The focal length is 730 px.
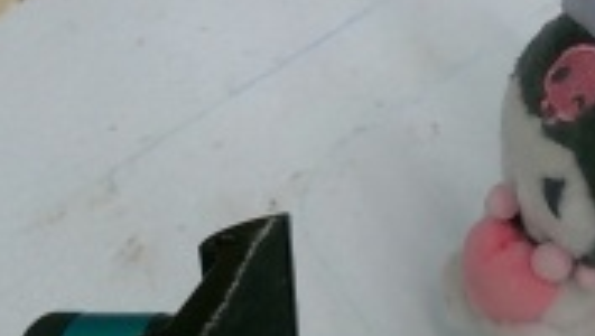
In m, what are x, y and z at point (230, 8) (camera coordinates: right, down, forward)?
(-0.028, -0.071, 0.345)

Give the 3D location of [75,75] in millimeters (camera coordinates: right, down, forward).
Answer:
(-96, -40, 352)

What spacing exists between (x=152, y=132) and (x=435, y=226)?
0.13 meters

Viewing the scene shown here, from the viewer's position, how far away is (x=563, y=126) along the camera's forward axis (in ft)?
0.48

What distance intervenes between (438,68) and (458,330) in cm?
11.0

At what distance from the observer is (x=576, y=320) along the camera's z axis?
0.559ft

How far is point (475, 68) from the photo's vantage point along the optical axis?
0.28 m

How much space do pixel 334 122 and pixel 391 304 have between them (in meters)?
0.08

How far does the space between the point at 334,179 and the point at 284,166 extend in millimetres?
22

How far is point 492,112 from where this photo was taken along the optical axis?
0.862ft

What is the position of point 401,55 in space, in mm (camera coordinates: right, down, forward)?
(42, -45, 294)

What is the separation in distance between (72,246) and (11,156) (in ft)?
0.21

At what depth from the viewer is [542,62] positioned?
159 millimetres

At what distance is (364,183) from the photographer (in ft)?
0.87

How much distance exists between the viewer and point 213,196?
28.4cm

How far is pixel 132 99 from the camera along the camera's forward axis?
33.1 cm

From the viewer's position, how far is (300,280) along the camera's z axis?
25.0 cm

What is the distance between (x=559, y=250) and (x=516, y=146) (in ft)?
0.09
